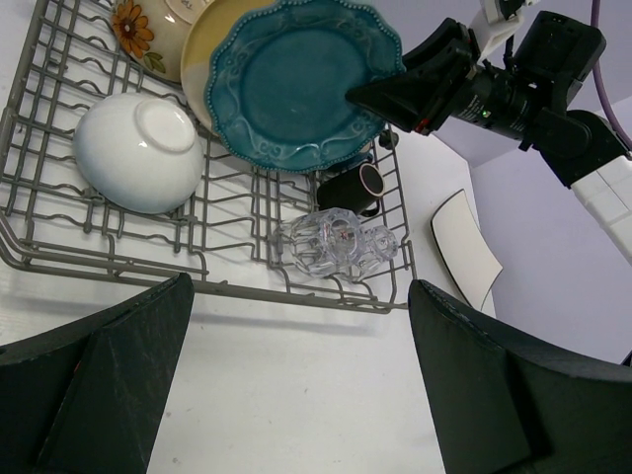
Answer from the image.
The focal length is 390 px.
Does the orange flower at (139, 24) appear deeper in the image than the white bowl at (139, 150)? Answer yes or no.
yes
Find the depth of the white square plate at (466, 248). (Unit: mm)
830
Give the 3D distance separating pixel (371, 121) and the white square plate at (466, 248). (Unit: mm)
493
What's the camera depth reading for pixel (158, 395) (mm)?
119
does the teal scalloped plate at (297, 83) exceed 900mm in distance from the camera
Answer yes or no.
no
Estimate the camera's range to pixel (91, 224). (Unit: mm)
348
